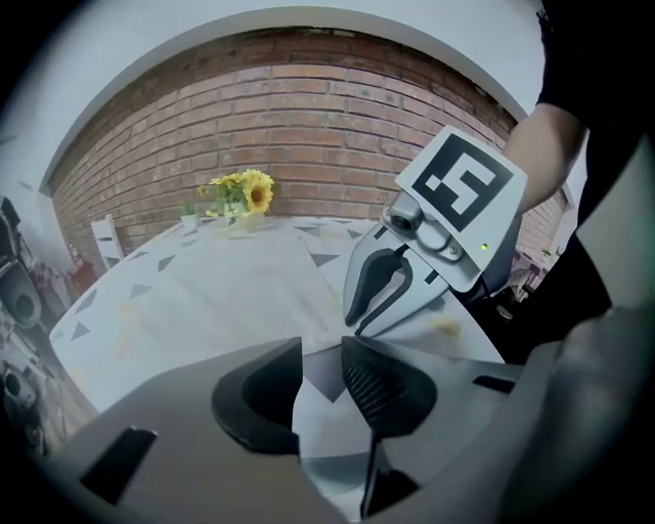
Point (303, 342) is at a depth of 6.0 inches.
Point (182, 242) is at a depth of 13.4 inches.
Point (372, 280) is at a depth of 6.4 inches.
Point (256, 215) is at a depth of 17.6 inches.
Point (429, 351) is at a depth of 5.5 inches.
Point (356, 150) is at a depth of 17.1 inches.
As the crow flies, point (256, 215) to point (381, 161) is 17.8 inches.
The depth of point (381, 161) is 17.8 inches.
